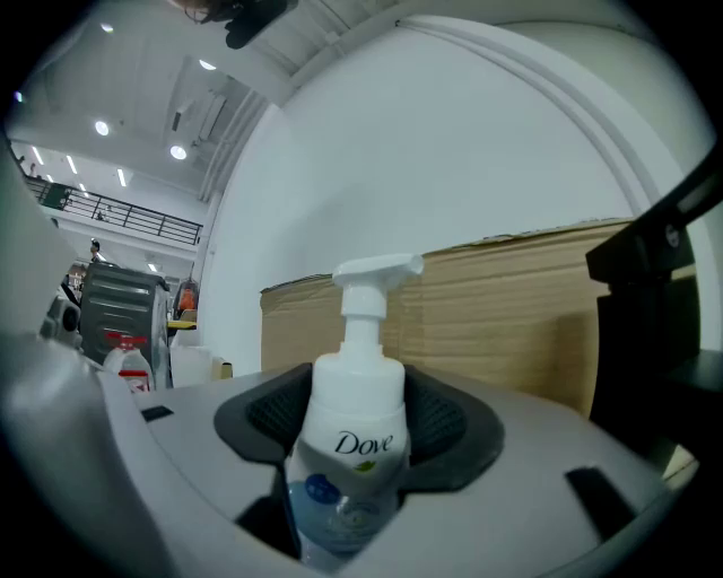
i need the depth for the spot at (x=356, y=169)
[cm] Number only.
26.9
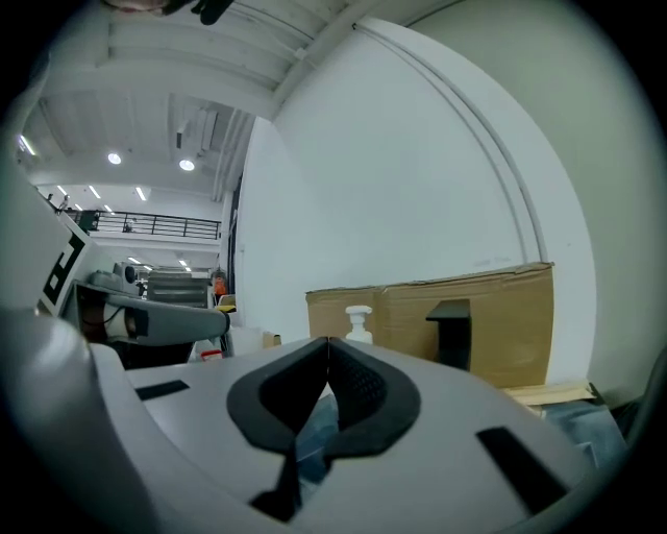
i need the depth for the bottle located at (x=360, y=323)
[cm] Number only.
25.5
